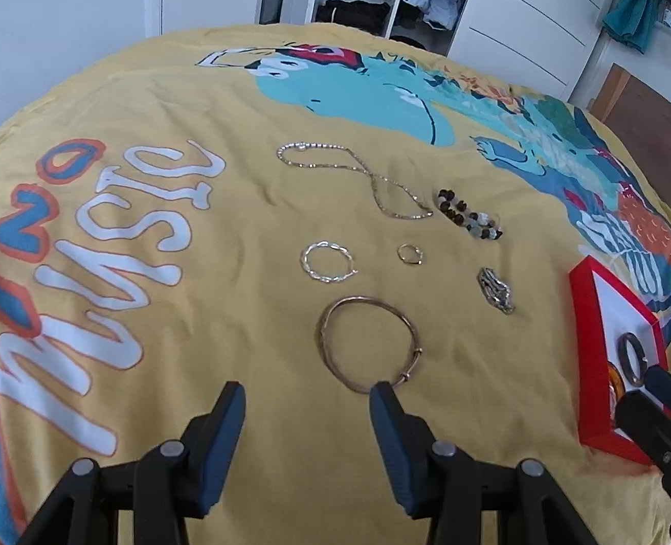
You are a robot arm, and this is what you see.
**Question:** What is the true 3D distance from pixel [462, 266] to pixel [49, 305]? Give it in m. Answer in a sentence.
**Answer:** The distance from pixel [462, 266] to pixel [49, 305] is 0.320 meters.

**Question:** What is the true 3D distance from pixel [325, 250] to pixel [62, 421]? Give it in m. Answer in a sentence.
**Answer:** The distance from pixel [325, 250] to pixel [62, 421] is 0.210 meters.

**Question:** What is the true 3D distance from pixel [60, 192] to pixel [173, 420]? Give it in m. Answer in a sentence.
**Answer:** The distance from pixel [60, 192] to pixel [173, 420] is 0.246 meters.

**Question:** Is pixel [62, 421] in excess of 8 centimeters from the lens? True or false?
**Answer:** true

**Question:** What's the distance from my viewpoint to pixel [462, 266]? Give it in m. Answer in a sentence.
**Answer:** Along the camera's viewing axis, pixel [462, 266] is 0.261 meters out.

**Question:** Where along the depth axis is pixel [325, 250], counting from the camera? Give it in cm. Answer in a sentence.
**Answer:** In camera coordinates, pixel [325, 250] has a depth of 23.5 centimeters.

